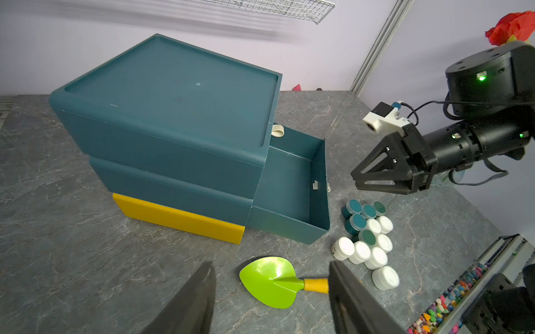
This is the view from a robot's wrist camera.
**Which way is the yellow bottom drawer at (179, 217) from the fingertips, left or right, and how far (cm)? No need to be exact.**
14 cm left

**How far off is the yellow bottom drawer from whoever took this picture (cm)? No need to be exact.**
30 cm

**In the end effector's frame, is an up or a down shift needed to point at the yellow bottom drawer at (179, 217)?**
down

